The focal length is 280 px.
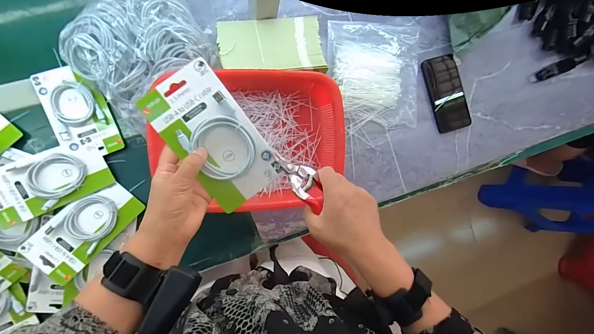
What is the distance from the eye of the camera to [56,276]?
0.484 metres

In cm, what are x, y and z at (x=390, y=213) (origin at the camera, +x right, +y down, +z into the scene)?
(80.4, 40.3, 238.4)

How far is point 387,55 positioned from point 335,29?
0.128 m

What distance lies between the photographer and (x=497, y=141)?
2.157 ft

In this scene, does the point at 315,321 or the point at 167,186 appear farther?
the point at 167,186

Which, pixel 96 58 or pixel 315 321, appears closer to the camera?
pixel 315 321

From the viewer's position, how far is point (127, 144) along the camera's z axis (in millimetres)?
541

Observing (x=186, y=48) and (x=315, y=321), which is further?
(x=186, y=48)

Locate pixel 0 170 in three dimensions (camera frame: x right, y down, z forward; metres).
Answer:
(-0.505, 0.006, 0.474)

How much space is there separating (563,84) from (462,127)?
0.306m

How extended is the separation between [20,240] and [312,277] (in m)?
0.527

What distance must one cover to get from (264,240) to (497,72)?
67.2 centimetres

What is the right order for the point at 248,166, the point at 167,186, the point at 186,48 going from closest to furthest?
the point at 167,186 < the point at 248,166 < the point at 186,48

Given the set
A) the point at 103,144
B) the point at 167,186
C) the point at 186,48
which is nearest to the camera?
the point at 167,186

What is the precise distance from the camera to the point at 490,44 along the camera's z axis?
0.642m

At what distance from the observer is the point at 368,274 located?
0.330m

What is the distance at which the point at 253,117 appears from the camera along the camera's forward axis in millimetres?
546

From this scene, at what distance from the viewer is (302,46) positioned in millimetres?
493

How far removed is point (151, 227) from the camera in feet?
0.982

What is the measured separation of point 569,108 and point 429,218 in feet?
4.880

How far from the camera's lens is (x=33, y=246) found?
483 mm

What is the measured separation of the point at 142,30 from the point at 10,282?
504 millimetres

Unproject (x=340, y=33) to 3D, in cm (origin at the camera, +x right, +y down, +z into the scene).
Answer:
(9.4, -29.0, 60.2)
